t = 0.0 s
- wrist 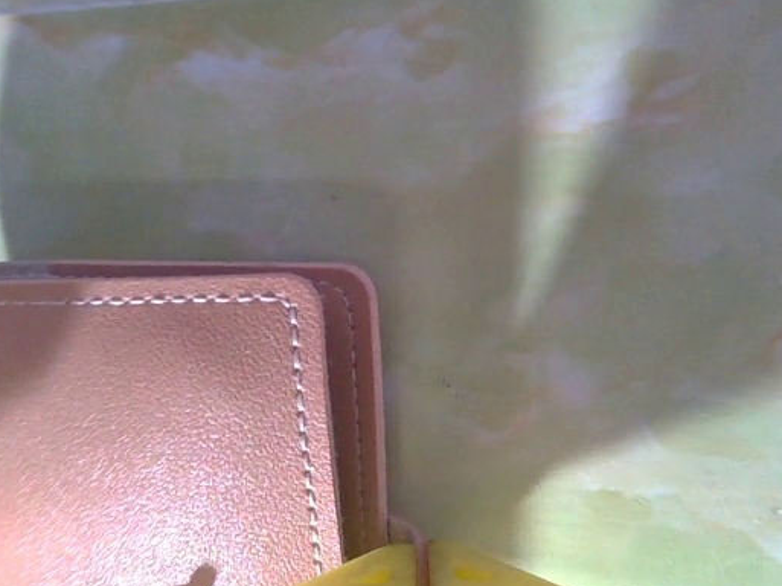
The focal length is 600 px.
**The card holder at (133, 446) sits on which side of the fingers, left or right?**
left

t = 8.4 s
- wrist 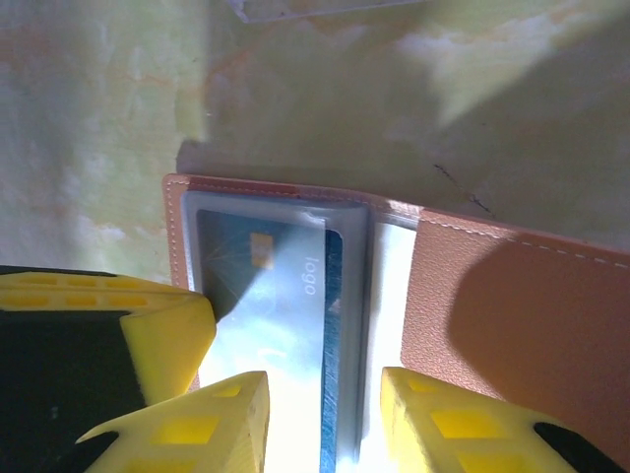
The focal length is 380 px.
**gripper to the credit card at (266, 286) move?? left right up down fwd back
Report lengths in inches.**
left by 0.7; up by 0.3; forward by 1.3

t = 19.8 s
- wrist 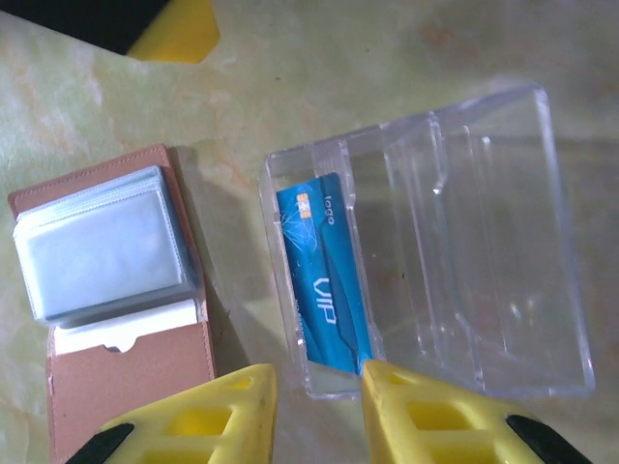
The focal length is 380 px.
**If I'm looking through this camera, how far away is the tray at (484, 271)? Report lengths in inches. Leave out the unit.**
7.3

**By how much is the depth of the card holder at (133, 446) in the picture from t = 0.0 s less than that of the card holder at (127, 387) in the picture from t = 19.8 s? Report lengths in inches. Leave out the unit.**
4.6

